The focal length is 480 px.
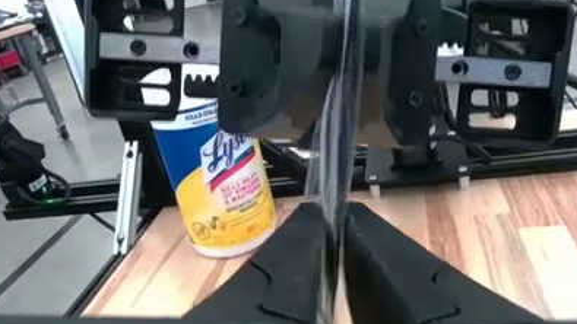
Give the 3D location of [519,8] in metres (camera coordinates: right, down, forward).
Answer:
(0.089, -0.060, 0.180)

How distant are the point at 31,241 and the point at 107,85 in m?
2.72

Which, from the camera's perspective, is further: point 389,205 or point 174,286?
point 389,205

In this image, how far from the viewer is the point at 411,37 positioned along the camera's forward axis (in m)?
0.16

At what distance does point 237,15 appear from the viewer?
159 mm

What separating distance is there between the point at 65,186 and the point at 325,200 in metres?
0.77

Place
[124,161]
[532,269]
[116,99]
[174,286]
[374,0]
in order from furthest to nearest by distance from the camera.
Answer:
1. [124,161]
2. [174,286]
3. [532,269]
4. [116,99]
5. [374,0]

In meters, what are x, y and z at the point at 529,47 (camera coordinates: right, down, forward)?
(0.093, -0.045, 0.182)

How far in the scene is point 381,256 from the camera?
7.7 cm

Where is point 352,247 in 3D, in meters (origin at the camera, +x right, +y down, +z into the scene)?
(0.012, 0.016, 0.089)

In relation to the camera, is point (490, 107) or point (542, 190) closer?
point (490, 107)

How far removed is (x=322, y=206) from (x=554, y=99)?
124 millimetres

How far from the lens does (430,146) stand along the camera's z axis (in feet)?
1.97

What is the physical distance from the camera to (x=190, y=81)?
0.18m

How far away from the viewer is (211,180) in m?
0.50

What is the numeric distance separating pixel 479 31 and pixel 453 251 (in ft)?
1.10

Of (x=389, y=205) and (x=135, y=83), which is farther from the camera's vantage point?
(x=389, y=205)

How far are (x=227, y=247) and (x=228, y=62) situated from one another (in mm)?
397

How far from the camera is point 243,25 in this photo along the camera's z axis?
15.9 cm

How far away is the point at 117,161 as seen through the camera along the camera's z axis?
10.273ft

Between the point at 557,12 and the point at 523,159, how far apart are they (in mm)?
435

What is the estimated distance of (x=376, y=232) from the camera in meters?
0.09

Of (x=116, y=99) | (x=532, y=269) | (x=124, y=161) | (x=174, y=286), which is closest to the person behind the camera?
(x=116, y=99)
